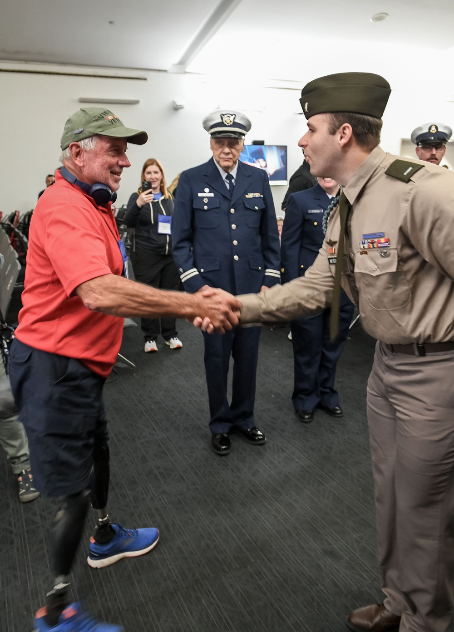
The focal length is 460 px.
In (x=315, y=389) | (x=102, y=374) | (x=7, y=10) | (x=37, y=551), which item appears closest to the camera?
(x=102, y=374)

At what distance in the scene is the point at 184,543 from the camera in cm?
196

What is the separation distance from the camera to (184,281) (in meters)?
2.56

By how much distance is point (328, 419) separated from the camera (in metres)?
2.98

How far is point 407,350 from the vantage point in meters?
1.24

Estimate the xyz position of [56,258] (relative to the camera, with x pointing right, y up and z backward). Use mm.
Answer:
(-471, 160, -1262)

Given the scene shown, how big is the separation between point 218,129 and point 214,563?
213cm

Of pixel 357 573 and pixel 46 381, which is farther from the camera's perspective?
pixel 357 573

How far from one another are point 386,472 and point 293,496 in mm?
958

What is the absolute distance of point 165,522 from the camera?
2.10 meters

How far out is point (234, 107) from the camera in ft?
30.5

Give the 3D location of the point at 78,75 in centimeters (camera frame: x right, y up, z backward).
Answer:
(-269, 435, -823)

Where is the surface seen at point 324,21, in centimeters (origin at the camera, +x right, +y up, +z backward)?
(154, 465, -720)

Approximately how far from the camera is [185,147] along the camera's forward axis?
9.07m

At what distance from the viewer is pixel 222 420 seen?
2719mm

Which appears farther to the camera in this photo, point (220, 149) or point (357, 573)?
point (220, 149)

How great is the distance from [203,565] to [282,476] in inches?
28.1

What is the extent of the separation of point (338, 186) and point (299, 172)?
193cm

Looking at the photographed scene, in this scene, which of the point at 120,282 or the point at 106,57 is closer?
the point at 120,282

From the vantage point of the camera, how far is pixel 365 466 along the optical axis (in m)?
2.47

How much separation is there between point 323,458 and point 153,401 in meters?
1.36

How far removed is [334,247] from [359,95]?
0.44 m

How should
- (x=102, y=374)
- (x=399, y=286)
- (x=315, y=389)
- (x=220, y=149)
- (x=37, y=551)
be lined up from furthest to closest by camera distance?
(x=315, y=389) > (x=220, y=149) > (x=37, y=551) > (x=102, y=374) > (x=399, y=286)
